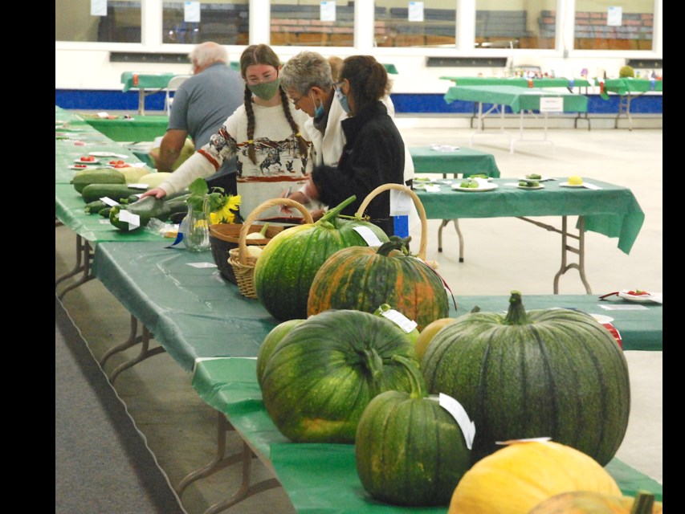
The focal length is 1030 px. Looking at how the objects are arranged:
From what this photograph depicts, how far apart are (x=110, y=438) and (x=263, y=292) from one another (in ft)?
4.77

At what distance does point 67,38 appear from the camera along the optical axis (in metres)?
17.1

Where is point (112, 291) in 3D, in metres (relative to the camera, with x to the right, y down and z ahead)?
(-0.74, 0.11, 3.31)

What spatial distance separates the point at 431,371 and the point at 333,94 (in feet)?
7.90

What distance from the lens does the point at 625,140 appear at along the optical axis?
1539 centimetres

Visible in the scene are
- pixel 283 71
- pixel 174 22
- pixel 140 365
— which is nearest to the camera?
pixel 283 71

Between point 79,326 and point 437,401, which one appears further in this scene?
point 79,326

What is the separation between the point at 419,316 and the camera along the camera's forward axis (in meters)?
2.00

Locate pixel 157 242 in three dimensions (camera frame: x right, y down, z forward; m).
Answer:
(-0.65, -0.05, 3.65)

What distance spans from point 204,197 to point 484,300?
0.99 m

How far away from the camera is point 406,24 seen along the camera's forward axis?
1845cm

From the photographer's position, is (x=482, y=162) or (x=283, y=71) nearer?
(x=283, y=71)

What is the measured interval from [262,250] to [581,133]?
14.7 metres

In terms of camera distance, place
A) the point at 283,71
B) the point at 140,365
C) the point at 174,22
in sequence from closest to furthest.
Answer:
1. the point at 283,71
2. the point at 140,365
3. the point at 174,22

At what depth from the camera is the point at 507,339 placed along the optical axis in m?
1.47

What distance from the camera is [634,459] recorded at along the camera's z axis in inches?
133

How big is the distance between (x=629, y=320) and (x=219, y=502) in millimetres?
1282

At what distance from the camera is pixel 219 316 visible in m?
2.59

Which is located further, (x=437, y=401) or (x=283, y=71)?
(x=283, y=71)

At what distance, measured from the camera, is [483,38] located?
61.5 feet

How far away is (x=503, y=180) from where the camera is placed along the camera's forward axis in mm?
5923

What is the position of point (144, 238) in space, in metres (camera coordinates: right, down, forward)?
(-0.72, -0.07, 3.73)

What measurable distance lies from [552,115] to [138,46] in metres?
7.11
